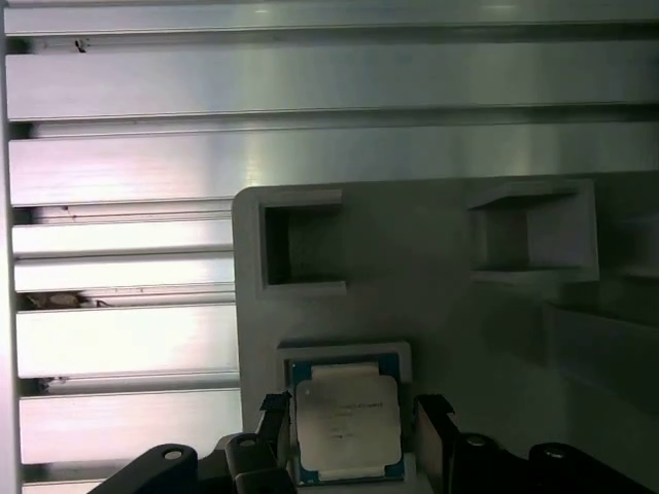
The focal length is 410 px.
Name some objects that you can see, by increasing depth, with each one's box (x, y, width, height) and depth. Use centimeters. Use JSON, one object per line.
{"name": "silver computer processor", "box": [296, 363, 106, 119], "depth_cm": 16.9}
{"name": "gray plastic tray", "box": [234, 174, 425, 316], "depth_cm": 18.4}

